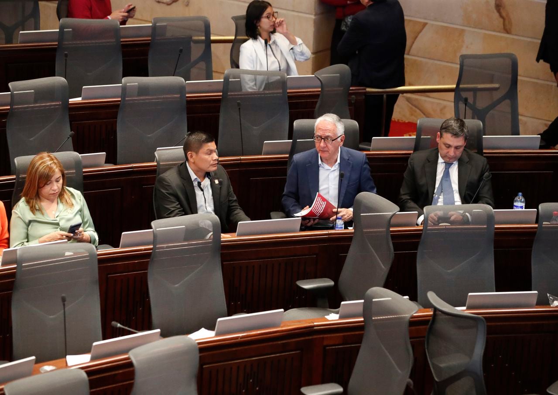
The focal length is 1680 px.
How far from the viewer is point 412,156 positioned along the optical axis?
9.48 metres

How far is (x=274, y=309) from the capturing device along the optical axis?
818 centimetres

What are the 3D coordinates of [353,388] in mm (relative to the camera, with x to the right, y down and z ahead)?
(291, 747, 6570)

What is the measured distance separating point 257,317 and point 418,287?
1.35 m

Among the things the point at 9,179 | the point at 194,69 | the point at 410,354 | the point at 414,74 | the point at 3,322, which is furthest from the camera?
the point at 414,74

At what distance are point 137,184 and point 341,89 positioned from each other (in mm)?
2167

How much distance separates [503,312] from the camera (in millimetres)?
7320

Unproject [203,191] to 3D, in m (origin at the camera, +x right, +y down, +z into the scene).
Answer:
(-0.39, -0.03, 8.66)

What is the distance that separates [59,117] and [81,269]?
2.75 meters

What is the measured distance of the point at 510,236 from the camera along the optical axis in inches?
337

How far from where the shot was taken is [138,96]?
9656 millimetres

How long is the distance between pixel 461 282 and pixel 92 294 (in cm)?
191

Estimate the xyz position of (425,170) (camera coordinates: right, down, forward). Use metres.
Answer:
(0.82, -0.15, 9.34)

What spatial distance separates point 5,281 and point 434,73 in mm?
7878

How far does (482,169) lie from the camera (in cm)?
935

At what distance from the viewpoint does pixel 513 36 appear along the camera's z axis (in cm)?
1344

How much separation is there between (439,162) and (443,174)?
0.07m

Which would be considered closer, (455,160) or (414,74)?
(455,160)

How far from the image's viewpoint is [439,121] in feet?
32.0

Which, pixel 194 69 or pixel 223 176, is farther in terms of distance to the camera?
pixel 194 69

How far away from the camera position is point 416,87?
12148mm

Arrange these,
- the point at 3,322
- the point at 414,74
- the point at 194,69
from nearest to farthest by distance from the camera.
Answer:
1. the point at 3,322
2. the point at 194,69
3. the point at 414,74

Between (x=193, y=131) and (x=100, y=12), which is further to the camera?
(x=100, y=12)
